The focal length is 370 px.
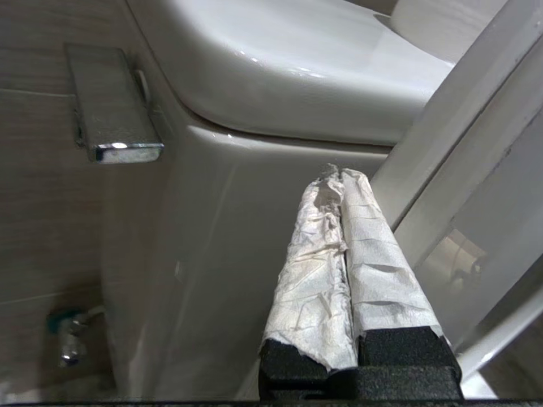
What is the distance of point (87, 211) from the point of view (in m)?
0.496

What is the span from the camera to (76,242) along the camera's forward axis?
51.9 centimetres

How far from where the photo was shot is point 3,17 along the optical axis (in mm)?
324

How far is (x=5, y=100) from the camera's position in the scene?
0.369m

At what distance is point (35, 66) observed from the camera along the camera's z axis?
1.180 ft

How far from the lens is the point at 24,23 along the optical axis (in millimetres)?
332

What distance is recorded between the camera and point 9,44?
0.339m
